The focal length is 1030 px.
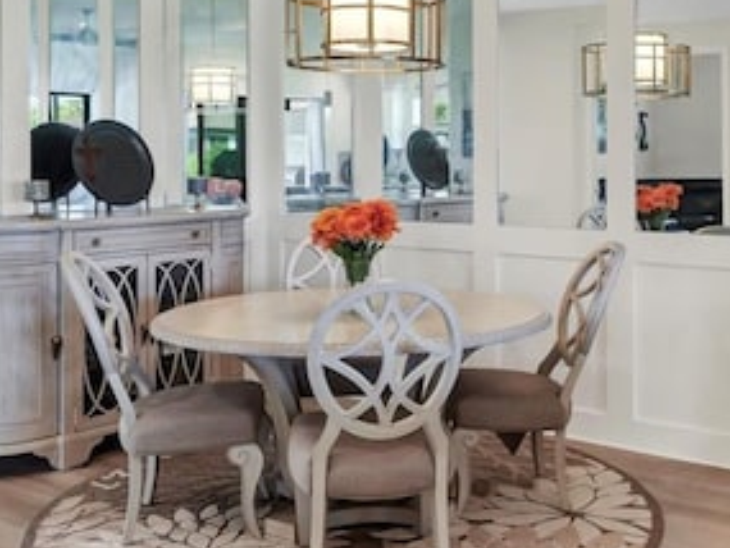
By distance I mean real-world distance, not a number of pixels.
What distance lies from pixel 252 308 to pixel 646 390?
67.8 inches

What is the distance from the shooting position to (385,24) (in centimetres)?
349

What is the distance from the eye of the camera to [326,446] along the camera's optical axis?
9.60ft

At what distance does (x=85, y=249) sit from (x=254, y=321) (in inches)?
46.8

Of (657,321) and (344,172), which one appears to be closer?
(657,321)

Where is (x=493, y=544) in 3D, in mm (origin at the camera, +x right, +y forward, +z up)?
(410, 3312, -847)

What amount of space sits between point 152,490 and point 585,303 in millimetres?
1972

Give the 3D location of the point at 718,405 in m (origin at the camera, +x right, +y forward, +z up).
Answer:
(1.43, 4.10, -0.53)

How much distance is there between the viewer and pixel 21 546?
3480 millimetres

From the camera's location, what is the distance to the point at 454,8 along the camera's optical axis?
4.75 meters

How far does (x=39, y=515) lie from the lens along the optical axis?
376 cm

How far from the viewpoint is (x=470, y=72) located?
4.73 m

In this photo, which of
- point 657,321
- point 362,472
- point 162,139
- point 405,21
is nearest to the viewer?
point 362,472

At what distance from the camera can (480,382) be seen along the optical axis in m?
3.65

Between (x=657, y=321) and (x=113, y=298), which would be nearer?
(x=113, y=298)

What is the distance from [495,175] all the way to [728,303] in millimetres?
1232

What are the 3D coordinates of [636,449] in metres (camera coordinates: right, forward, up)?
(1.15, 4.34, -0.74)

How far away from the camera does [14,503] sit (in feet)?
12.9

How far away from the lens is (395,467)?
9.60 ft

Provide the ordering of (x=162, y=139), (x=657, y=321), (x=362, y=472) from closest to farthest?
(x=362, y=472) < (x=657, y=321) < (x=162, y=139)

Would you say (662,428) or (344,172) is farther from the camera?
(344,172)

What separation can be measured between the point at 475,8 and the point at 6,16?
204 centimetres

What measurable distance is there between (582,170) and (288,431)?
5.90 feet
